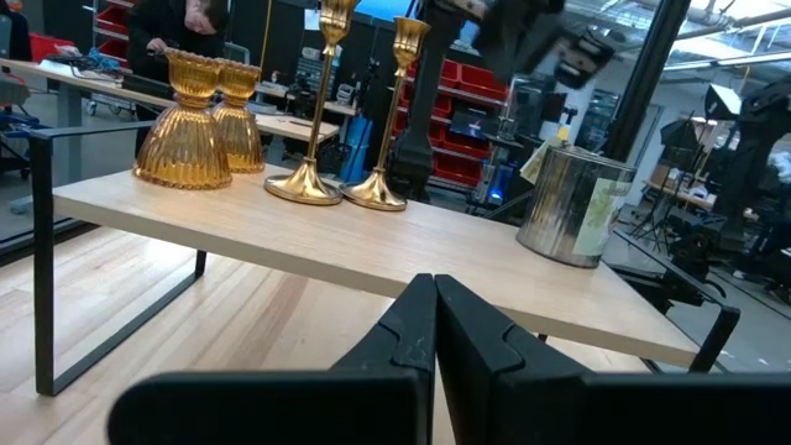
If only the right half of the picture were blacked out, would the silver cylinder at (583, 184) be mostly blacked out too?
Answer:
yes
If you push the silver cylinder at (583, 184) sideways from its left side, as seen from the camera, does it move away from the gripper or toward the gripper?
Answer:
away from the gripper
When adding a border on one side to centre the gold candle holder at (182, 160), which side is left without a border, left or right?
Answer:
right
